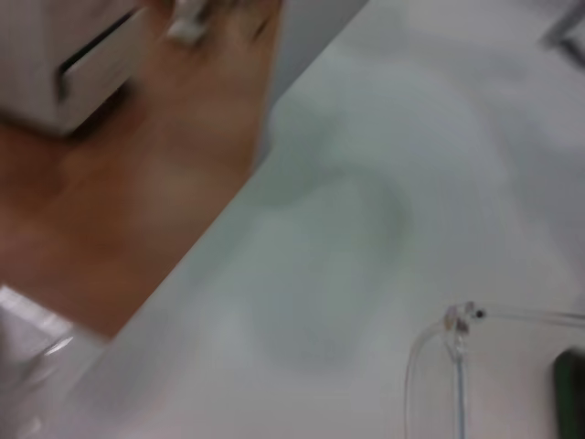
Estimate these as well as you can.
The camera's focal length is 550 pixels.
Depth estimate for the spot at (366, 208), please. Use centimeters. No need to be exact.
Looks like 41 centimeters.
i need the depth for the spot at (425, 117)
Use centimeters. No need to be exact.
The camera is 49 centimeters from the spot at (425, 117).
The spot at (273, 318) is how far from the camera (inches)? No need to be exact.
Looks like 13 inches.
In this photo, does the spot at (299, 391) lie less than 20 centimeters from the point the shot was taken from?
No.
